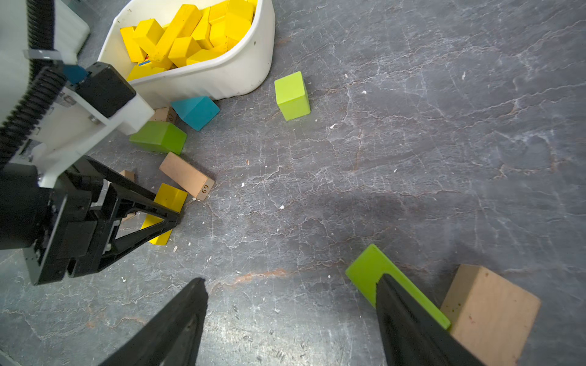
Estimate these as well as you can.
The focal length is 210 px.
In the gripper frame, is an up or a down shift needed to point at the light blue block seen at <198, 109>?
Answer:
Move up.
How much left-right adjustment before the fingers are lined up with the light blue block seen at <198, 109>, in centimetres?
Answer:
11.2 cm to the left, approximately.
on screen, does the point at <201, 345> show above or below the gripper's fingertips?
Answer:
The point at <201, 345> appears below the gripper's fingertips in the picture.
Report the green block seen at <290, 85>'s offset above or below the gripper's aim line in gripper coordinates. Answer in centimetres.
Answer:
Move 7.2 cm up.
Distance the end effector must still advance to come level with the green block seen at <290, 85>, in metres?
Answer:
0.166 m.
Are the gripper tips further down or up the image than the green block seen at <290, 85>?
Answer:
In the image, the gripper tips appear further down.
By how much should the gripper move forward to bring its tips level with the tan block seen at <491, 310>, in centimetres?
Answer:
1.2 cm from the fingertips.
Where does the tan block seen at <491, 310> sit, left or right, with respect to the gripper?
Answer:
Right, that's it.
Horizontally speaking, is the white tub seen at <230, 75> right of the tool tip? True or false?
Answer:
False.
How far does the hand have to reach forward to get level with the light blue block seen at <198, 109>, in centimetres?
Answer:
Approximately 19.7 cm.
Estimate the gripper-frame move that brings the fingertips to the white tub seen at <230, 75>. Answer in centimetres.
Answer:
You'd move 6.5 cm to the left, 8.0 cm up and 18.6 cm forward.
